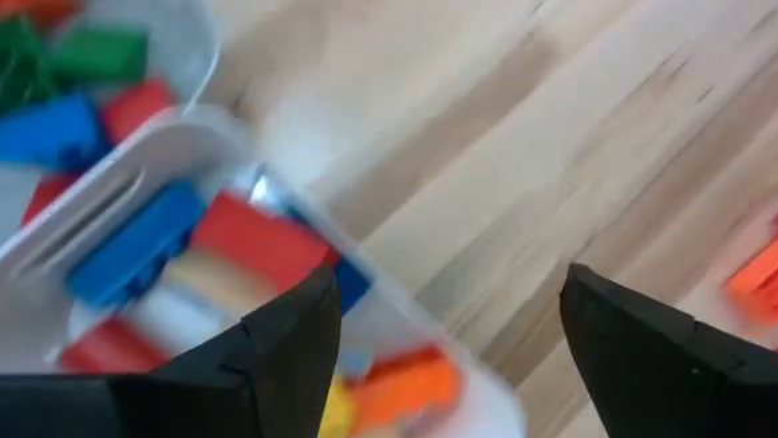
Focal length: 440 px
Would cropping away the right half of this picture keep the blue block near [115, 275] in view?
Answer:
yes
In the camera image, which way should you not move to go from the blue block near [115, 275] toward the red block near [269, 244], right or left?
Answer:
left
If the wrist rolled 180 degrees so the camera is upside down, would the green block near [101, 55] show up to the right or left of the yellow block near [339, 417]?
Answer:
right
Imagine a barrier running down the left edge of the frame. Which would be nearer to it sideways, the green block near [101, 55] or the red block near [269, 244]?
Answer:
the green block
